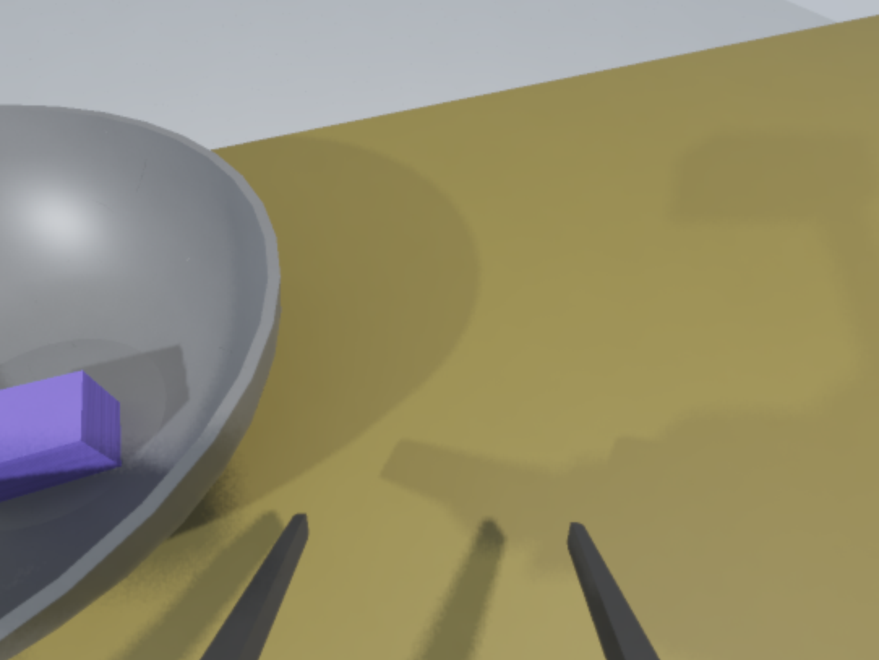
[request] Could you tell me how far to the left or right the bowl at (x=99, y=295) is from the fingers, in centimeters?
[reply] Left 13.7 cm.
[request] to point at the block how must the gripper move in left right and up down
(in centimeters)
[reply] Left 11.9 cm, up 1.9 cm.
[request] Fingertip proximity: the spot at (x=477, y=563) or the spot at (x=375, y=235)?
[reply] The spot at (x=477, y=563).
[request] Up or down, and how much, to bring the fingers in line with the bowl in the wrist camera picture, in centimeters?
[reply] Up 4.6 cm.
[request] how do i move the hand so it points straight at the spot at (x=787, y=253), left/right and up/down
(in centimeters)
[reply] Right 18.8 cm, up 5.5 cm.
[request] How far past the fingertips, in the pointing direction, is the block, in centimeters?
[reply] 1.2 cm.
